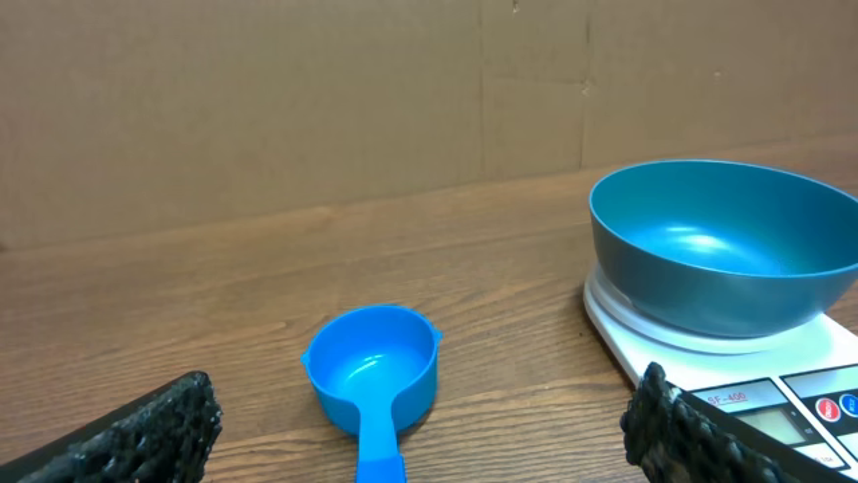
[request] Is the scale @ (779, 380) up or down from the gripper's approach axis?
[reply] Down.
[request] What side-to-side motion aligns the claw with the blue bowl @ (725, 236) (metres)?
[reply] 0.244 metres right.
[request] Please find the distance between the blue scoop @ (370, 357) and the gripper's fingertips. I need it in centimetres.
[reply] 24.6 centimetres.
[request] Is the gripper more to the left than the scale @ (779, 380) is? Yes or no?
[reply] Yes.
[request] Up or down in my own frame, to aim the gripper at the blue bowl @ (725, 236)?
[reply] Down.
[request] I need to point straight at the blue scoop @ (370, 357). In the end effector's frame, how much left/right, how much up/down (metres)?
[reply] 0.045 metres left / 0.152 metres down.
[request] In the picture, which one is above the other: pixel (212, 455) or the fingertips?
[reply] The fingertips.
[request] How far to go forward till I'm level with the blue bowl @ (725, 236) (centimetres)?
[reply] 25.4 centimetres.
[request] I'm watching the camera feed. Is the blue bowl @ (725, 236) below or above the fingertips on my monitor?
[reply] Above.
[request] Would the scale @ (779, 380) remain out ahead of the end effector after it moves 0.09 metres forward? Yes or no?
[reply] Yes.
